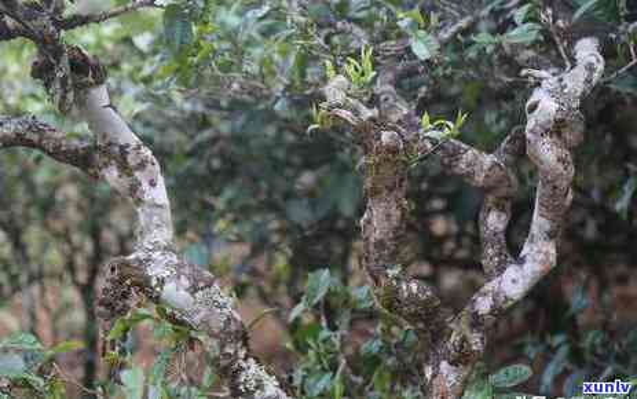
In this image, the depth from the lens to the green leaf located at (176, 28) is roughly 1.83 metres.
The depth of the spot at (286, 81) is 2.09 metres.
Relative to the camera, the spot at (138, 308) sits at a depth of 1.73 metres.
